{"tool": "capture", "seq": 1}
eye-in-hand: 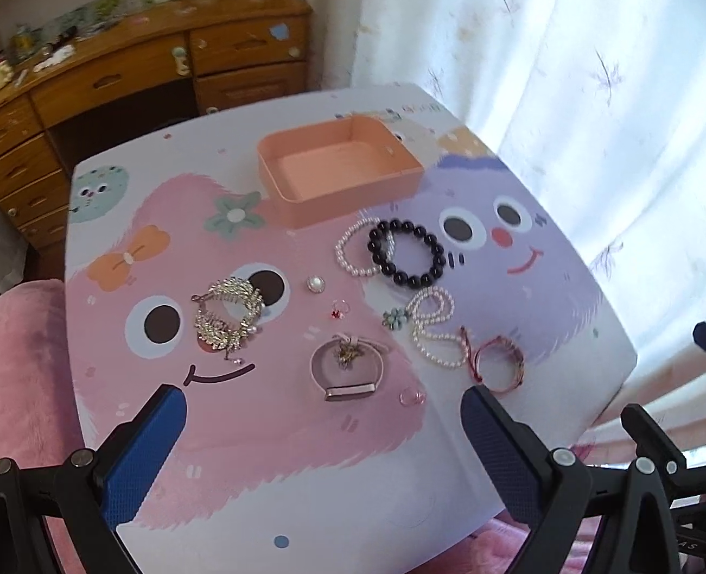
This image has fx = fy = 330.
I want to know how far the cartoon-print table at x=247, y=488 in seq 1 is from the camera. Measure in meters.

Somewhere near 0.239 m.

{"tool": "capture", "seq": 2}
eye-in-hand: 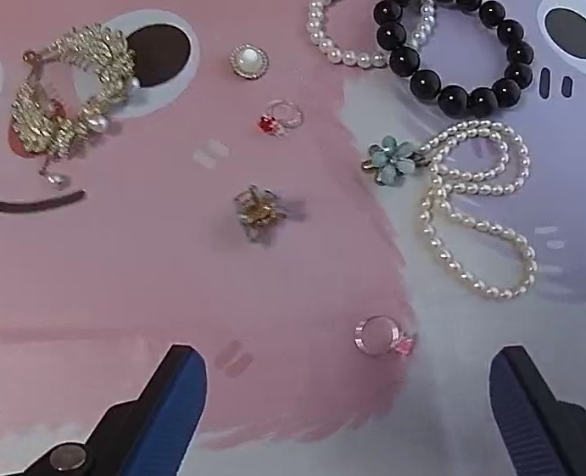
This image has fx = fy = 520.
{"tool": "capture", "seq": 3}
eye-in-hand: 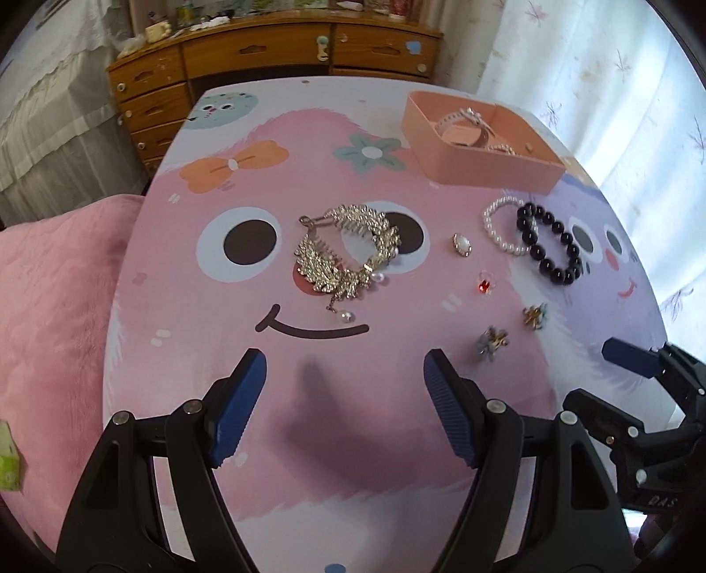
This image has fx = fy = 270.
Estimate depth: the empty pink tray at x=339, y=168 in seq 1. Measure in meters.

The depth is 0.432 m.

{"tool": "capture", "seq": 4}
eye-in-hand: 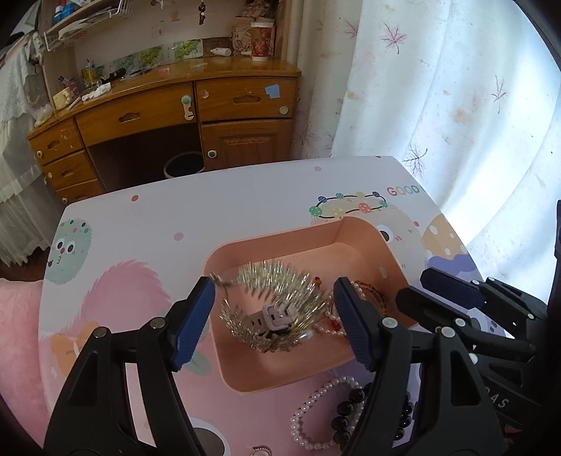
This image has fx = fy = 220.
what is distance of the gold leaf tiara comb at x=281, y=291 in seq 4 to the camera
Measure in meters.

Estimated at 0.207 m.

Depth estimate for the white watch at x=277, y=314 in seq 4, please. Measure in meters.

Maybe 0.182 m.

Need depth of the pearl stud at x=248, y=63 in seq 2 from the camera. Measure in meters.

It's roughly 0.248 m from the lens.

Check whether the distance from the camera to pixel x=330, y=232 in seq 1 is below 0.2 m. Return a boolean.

False

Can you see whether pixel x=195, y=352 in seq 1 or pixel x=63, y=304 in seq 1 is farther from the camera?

I'd go with pixel x=63, y=304 in seq 1.

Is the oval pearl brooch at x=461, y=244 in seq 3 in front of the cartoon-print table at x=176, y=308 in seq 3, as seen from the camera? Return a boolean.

False

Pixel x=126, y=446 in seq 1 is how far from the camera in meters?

0.067 m or so.

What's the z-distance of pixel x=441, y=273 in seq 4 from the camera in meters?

Estimated at 0.128 m.

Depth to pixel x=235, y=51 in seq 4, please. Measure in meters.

0.796 m or so.

